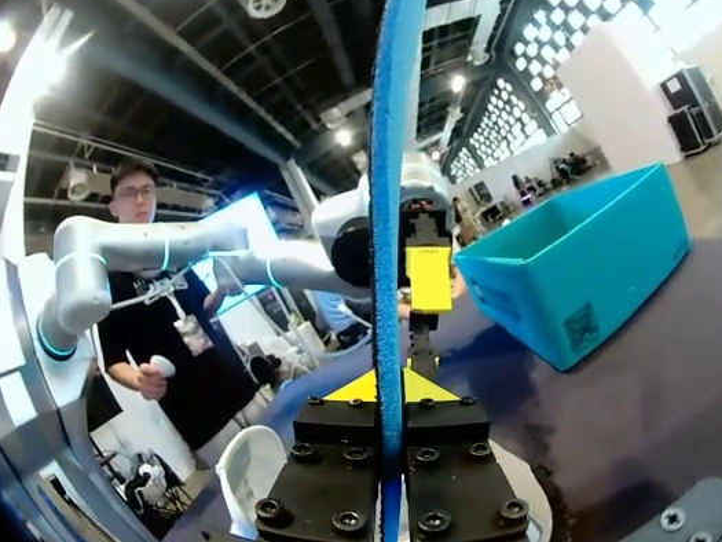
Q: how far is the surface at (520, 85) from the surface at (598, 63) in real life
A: 3.23 meters
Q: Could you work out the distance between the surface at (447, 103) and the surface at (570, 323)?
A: 9.36 meters
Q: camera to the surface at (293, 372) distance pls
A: 4.11 meters
